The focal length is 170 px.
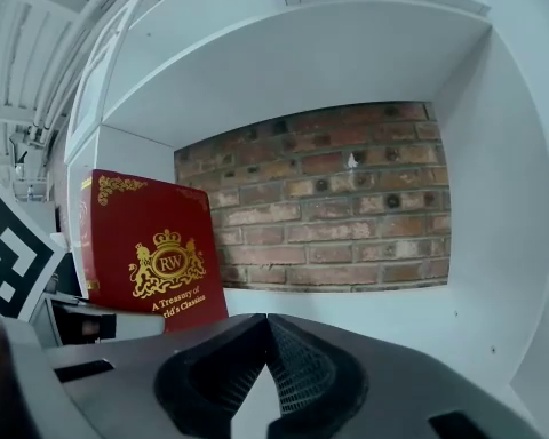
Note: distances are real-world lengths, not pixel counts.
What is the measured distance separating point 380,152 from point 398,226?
0.19 meters

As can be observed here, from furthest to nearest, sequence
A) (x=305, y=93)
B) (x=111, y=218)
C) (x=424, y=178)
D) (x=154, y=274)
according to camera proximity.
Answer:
1. (x=424, y=178)
2. (x=305, y=93)
3. (x=154, y=274)
4. (x=111, y=218)

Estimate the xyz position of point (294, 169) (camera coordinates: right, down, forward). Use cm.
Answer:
(5.3, -13.3, 45.3)

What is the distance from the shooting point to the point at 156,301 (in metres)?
0.15

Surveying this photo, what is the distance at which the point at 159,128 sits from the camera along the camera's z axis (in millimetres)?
348

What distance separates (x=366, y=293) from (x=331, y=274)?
0.10 meters

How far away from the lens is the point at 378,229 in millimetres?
399

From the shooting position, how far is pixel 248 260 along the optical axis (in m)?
0.50

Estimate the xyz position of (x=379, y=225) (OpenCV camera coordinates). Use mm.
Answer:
(262, 13, 398)

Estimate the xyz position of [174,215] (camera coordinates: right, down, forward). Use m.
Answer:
(-0.129, -0.007, 0.204)

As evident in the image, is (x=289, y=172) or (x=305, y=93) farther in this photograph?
(x=289, y=172)

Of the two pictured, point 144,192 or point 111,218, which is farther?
point 144,192

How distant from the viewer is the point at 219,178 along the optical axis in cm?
52.1

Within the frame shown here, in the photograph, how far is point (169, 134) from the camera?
0.38 metres

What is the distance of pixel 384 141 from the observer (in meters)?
0.38

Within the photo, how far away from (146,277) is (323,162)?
434mm

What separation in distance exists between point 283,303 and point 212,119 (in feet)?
1.59

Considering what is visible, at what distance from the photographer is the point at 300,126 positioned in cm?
44.2

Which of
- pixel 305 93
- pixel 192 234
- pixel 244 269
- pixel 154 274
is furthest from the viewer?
pixel 244 269

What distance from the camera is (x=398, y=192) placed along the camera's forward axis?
0.38 m

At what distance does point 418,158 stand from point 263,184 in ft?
1.36

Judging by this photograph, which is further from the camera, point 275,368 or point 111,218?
point 111,218

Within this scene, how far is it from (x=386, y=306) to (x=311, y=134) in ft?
1.52
